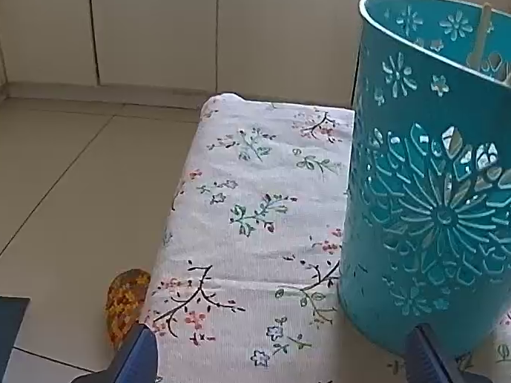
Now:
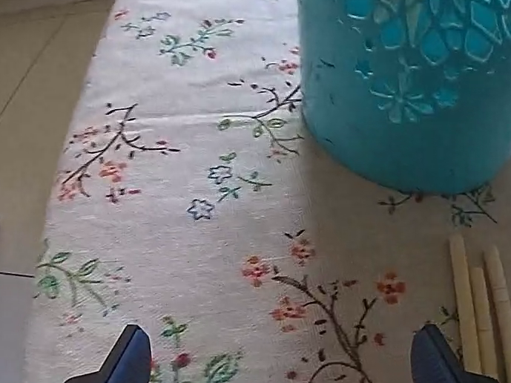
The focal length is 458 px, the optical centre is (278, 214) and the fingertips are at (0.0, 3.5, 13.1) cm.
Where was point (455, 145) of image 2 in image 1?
[447, 328]
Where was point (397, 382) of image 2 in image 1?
out of view
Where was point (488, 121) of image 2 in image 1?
[473, 313]
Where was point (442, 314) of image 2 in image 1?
out of view
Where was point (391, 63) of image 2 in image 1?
[406, 279]
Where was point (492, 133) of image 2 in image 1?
[476, 320]
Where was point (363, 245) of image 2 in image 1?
out of view
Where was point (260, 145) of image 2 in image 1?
[305, 313]
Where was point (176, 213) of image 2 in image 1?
[241, 359]
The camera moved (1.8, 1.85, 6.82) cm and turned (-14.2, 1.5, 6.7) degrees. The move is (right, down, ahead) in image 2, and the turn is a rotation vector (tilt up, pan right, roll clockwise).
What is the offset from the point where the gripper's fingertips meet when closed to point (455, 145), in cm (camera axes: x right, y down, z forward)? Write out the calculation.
In image 1: (447, 328)
Lens distortion: too large to triangulate
Estimated depth ≈ 14.8 cm
Right of the camera ≈ 6.1 cm
Down from the camera ≈ -2.4 cm
From the fingertips = (right, down, depth) - fingertips = (6.1, -2.4, 14.8) - (0.0, 3.5, 13.1) = (6.1, -5.9, 1.7) cm
Would the fingertips close on that exact spot? no
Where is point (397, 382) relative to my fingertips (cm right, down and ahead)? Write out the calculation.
In image 1: out of view, so can't triangulate
Estimated depth ≈ 12.8 cm
Right of the camera ≈ 3.6 cm
Down from the camera ≈ 5.1 cm
From the fingertips = (right, down, depth) - fingertips = (3.6, 5.1, 12.8) - (0.0, 3.5, 13.1) = (3.6, 1.6, -0.3) cm
Would the fingertips close on that exact spot? maybe
